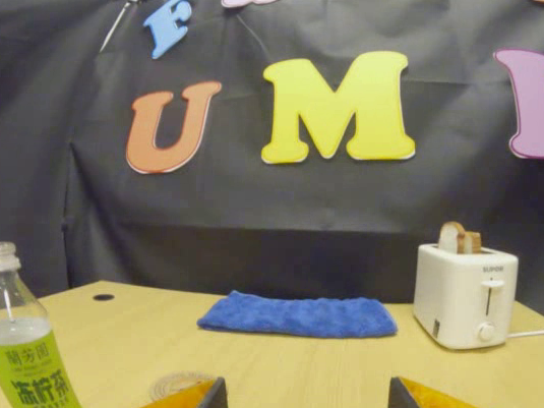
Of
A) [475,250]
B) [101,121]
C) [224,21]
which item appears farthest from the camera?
[101,121]

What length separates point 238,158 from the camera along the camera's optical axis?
787 millimetres

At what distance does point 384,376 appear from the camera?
0.336m

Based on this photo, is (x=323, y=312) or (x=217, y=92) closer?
(x=323, y=312)

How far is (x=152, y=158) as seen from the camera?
88.2 cm

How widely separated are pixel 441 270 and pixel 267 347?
0.307m

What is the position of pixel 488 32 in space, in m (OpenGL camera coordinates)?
(0.501, 0.511, -0.553)

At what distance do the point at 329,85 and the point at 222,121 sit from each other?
0.957 feet

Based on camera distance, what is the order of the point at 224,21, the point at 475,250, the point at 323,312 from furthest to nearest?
the point at 224,21 > the point at 323,312 > the point at 475,250

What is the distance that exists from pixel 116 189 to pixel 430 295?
0.885 m

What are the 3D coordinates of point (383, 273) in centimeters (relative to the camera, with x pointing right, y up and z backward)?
(23.8, -16.6, -64.5)

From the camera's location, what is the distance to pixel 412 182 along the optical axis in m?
0.631

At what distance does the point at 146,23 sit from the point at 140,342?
1.255 meters

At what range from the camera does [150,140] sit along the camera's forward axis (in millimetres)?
894

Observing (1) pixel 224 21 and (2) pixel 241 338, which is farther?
(1) pixel 224 21

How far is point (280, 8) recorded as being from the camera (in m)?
0.801

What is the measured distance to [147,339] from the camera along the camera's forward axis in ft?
1.515

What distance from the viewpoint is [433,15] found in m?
0.626

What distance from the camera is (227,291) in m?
0.760

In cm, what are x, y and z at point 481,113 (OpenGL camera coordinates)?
(43.5, 23.7, -56.2)

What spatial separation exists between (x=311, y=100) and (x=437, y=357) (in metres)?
0.665

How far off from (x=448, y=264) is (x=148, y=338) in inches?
19.59

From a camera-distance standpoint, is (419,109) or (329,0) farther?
(329,0)
